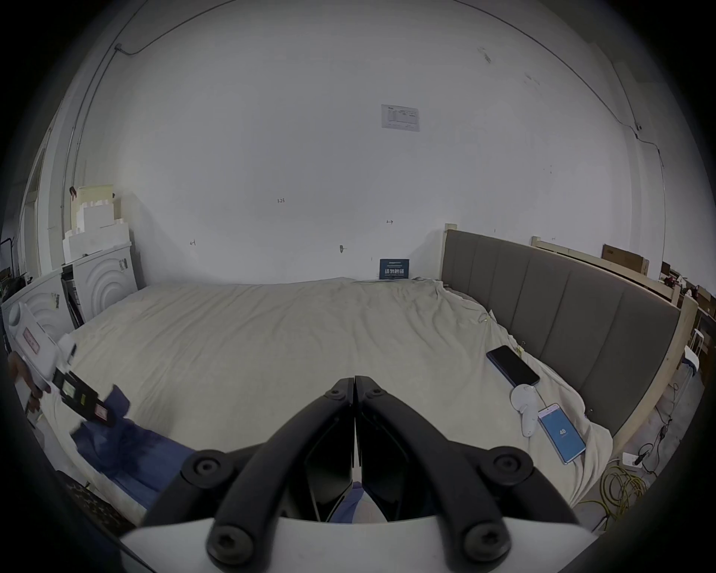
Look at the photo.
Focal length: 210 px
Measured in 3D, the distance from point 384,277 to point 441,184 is 66.6 centimetres.
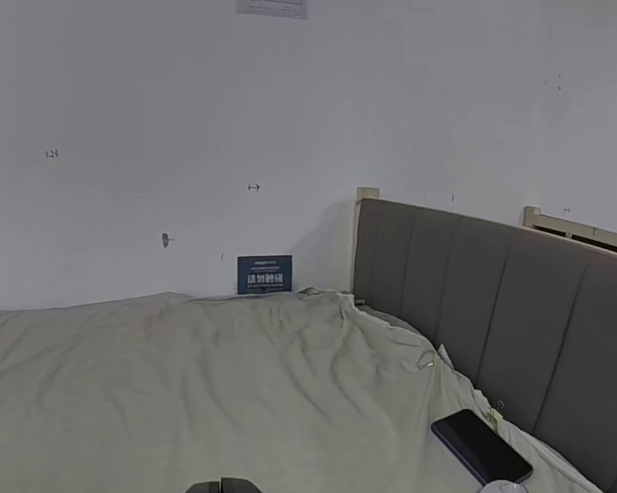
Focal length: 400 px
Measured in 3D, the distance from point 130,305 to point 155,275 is 14.4 centimetres.
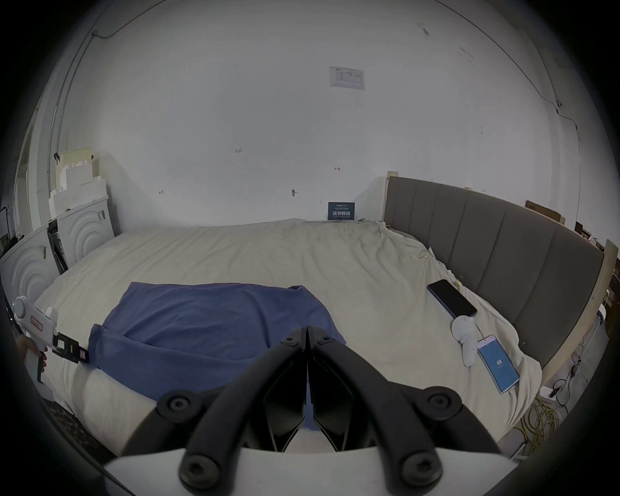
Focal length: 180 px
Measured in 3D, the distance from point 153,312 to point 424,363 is 65.7 centimetres.
